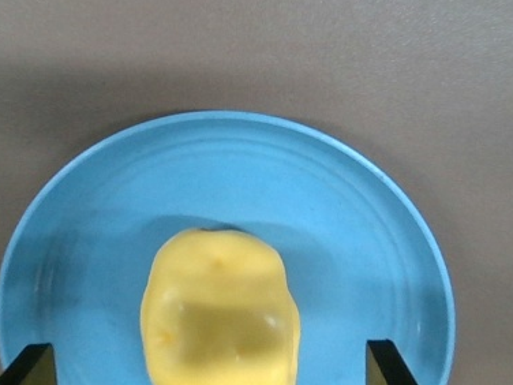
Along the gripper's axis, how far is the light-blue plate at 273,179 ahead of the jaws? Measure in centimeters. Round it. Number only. 6
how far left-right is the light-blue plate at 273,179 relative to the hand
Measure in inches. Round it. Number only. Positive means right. +1
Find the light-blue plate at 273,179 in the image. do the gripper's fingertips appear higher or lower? lower
